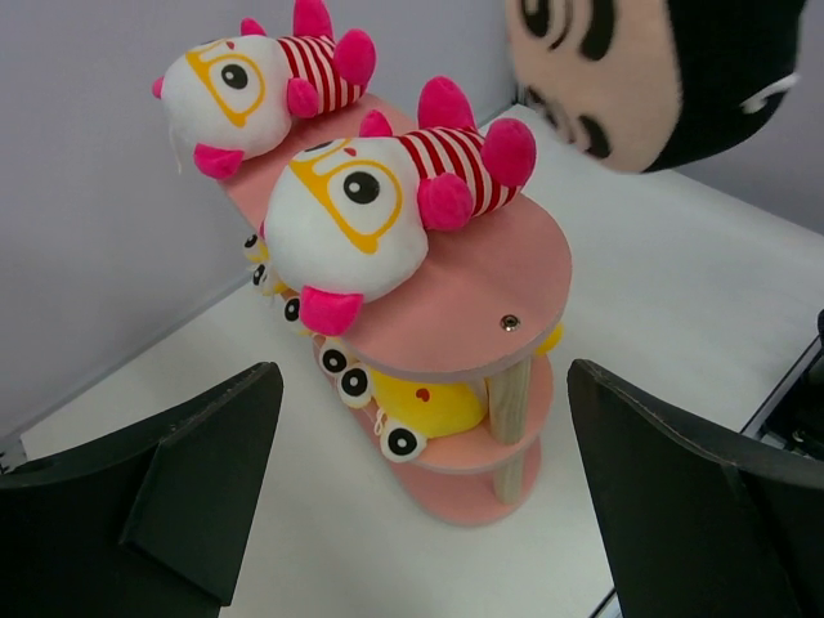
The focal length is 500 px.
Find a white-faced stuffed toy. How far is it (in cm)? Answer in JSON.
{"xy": [233, 95], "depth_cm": 40.9}
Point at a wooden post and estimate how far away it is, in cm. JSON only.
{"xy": [510, 385], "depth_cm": 35.8}
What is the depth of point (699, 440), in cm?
8.5
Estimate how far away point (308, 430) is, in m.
0.69
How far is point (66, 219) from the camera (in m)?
0.66
